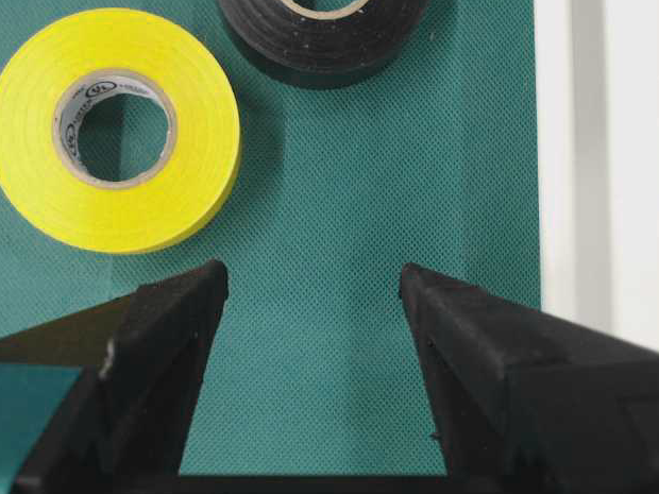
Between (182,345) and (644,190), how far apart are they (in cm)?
18.5

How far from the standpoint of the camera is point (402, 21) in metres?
0.218

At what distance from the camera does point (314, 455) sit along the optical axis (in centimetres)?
22.4

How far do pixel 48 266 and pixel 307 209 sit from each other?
8.5 centimetres

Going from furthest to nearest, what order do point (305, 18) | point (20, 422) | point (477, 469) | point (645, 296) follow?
point (645, 296), point (305, 18), point (477, 469), point (20, 422)

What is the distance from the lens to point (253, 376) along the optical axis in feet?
0.737

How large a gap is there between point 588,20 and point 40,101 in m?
0.183

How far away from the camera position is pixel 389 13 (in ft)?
0.714

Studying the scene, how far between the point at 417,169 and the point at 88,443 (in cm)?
17.2

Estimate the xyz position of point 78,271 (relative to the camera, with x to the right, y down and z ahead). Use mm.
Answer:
(-81, 8, 221)

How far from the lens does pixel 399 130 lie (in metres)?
0.235

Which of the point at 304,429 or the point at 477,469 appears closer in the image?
the point at 477,469

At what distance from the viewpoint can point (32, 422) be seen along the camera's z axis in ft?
0.255

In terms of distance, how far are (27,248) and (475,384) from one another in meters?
0.167

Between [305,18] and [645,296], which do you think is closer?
[305,18]

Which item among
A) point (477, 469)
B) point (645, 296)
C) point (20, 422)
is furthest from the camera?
point (645, 296)

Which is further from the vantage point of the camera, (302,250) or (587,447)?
(302,250)

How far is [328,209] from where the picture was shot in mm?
231

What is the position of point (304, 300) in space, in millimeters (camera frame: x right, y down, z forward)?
(-8, 18, 228)

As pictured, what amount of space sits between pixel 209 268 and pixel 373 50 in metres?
0.106

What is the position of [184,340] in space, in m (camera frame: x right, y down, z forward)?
(-0.025, 0.016, 0.119)

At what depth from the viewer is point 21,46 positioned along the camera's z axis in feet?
0.677

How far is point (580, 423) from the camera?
7.8 cm
